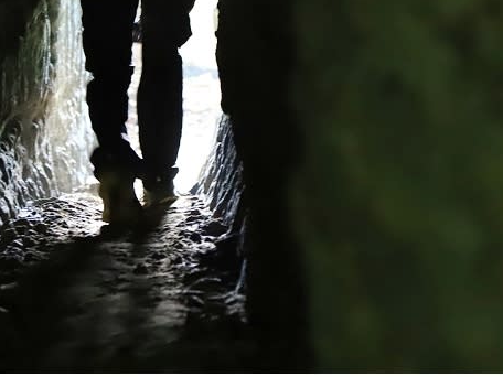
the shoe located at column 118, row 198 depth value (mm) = 2953
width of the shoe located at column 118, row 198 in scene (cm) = 10
